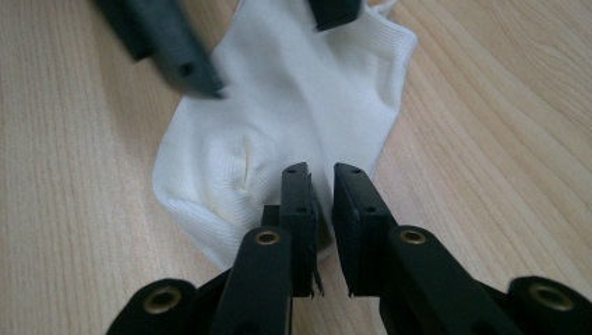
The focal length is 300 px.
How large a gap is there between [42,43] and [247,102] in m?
0.097

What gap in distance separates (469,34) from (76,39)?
0.642 feet

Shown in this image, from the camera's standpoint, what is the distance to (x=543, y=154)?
139 millimetres

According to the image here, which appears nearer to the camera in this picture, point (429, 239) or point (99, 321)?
point (429, 239)

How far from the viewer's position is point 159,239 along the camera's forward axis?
105 mm

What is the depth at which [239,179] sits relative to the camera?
0.305ft

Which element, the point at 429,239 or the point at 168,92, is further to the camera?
the point at 168,92

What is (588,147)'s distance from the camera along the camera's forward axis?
14.3 cm

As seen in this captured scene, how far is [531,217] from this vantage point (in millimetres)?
125

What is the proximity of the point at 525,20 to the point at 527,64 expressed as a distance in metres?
0.035

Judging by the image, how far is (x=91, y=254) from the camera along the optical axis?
3.95 inches

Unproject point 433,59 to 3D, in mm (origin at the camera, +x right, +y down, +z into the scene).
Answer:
(70, -55, 154)

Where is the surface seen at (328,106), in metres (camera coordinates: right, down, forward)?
(0.014, -0.025, 0.124)

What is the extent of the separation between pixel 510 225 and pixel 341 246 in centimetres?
8.6

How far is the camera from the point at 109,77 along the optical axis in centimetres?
12.8

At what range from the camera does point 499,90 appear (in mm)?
151

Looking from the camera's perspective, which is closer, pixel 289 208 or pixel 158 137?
pixel 289 208

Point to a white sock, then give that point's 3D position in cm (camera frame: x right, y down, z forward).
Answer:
(293, 117), at (-0.1, -1.9, 11.6)
